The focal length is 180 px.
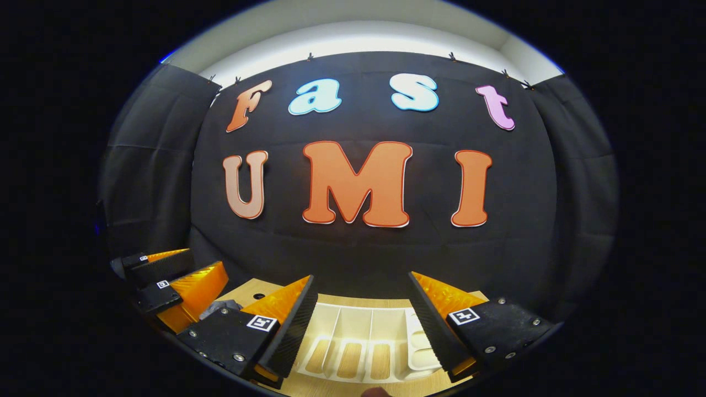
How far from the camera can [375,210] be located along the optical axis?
0.545m

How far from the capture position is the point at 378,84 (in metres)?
0.507

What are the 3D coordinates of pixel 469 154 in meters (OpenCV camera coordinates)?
(0.389, -0.185, 0.478)

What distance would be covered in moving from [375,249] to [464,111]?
662 mm

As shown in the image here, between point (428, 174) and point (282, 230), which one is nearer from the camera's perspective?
point (428, 174)

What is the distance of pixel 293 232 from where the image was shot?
614 mm

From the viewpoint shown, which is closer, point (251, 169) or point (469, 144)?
point (469, 144)

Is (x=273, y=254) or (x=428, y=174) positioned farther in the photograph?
(x=273, y=254)

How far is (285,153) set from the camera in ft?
1.887

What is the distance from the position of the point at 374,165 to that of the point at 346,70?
1.620ft

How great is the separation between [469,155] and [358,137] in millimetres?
385

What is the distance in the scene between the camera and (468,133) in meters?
0.473

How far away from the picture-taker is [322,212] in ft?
1.881

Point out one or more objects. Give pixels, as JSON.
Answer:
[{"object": "table", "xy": [353, 386]}, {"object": "empty bookshelf", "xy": [361, 344]}]

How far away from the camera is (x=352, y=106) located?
20.73 inches

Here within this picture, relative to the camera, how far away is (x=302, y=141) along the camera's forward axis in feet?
1.845

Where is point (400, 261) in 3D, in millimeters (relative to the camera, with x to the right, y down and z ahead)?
(162, 233, 567)

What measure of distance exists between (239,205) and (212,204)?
0.742ft
